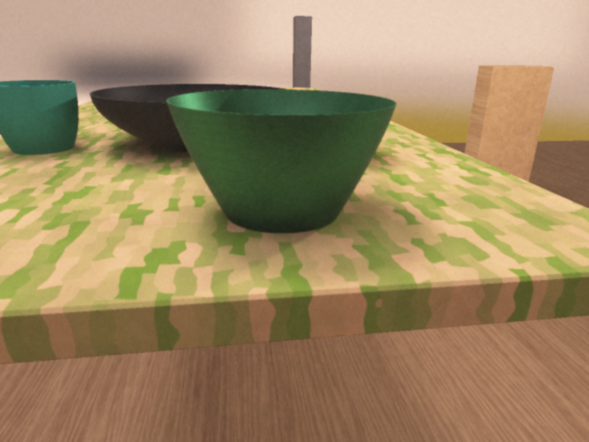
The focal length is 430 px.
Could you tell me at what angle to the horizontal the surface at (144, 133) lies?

39 deg.

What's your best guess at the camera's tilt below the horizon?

22 deg.

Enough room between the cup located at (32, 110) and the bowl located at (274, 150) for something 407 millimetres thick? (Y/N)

N.

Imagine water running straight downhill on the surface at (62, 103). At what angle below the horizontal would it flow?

87 deg.

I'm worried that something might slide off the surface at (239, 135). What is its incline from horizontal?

72 deg.

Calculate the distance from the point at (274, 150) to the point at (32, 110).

354 millimetres.

